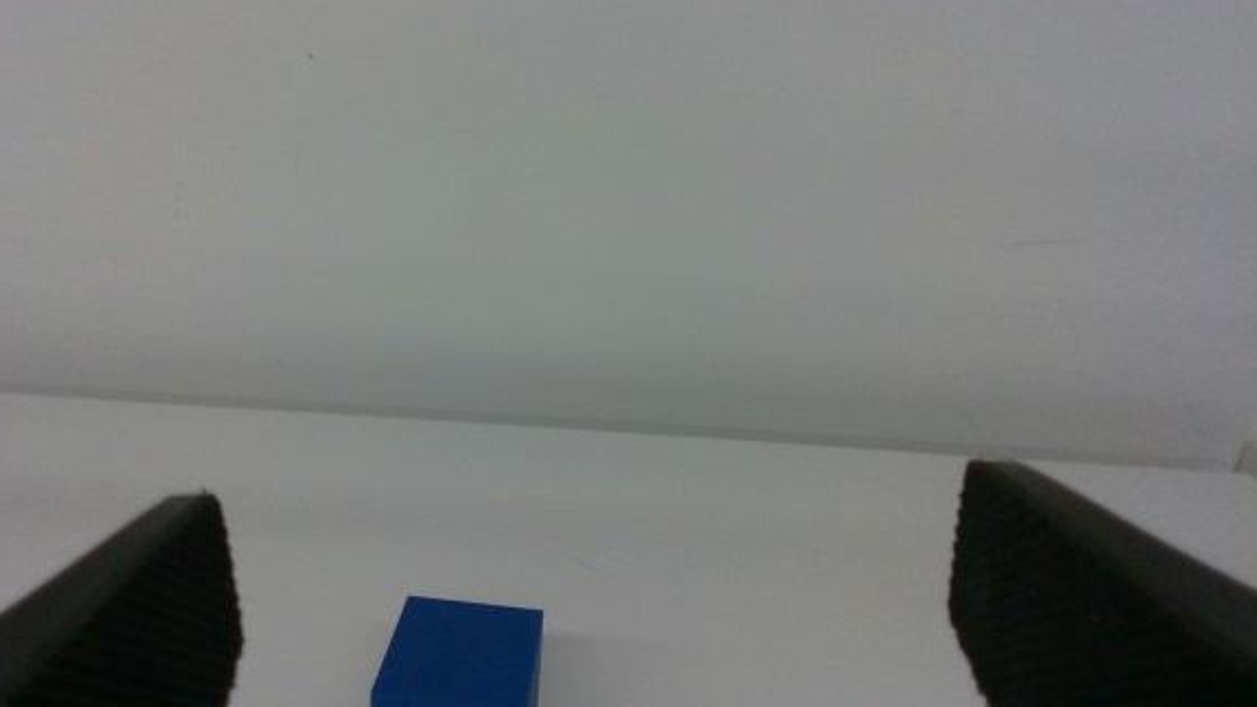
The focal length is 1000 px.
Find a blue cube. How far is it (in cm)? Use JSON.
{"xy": [464, 648], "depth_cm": 37.4}
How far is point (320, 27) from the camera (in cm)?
57.0
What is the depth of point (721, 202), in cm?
60.8
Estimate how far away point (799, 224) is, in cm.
61.2
